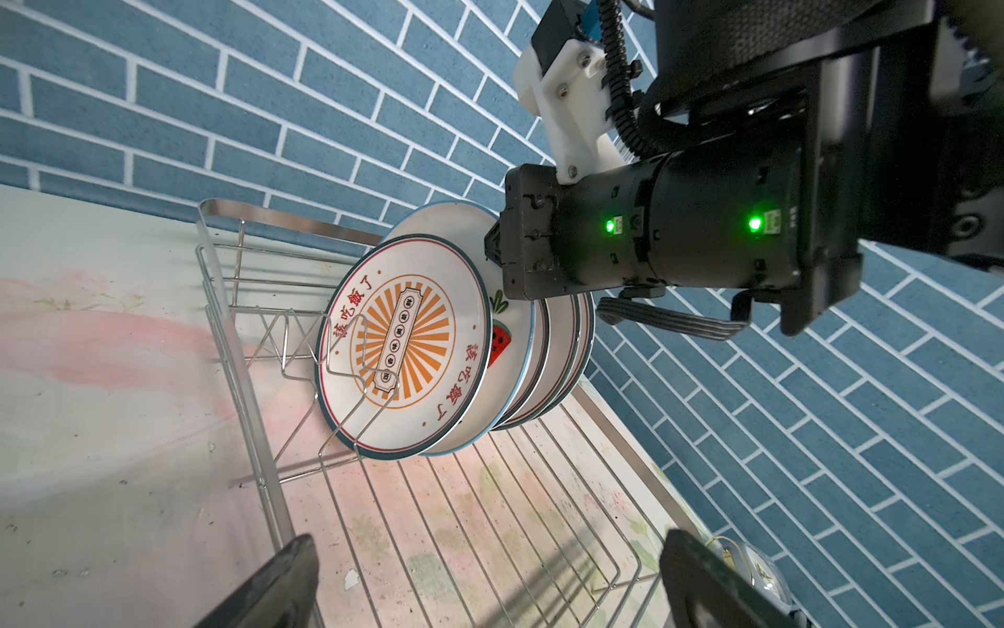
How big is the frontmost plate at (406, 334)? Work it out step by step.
Actual size ≈ 17.9 cm
Edges: (390, 459), (416, 236)
Apparent size = √((416 − 390)² + (459 − 236)²) = 225 px
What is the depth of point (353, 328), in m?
0.333
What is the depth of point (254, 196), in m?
0.442
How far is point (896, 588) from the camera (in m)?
0.480
